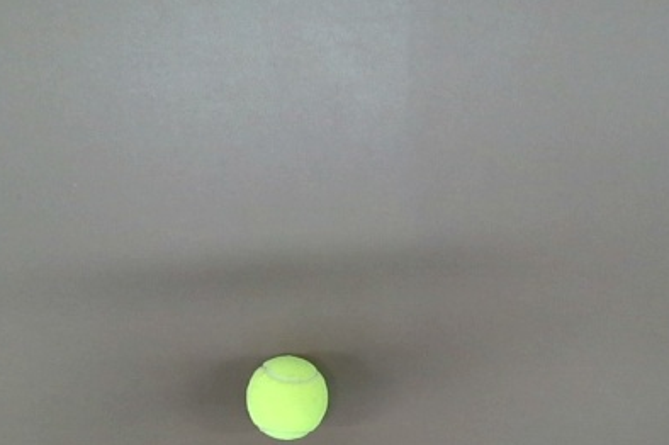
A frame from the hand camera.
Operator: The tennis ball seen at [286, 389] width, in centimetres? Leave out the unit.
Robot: 5.9
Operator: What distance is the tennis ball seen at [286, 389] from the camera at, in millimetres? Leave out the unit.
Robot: 482
